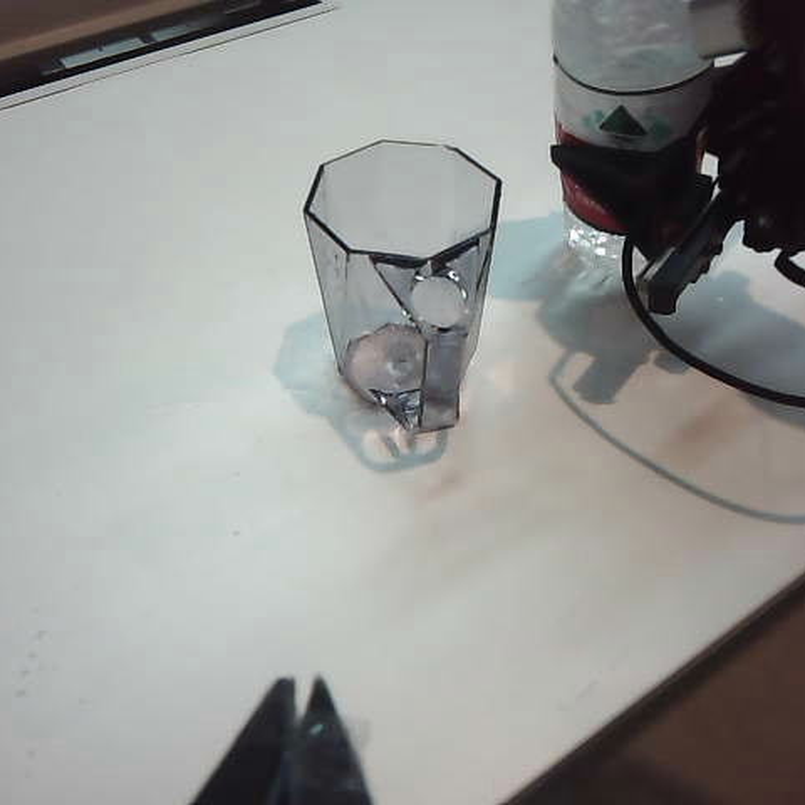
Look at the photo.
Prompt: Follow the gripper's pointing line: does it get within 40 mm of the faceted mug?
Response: Yes.

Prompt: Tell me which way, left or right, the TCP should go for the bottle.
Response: Right.

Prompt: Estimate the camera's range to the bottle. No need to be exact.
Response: ~319 mm.

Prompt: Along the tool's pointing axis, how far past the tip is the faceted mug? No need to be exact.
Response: ~205 mm.

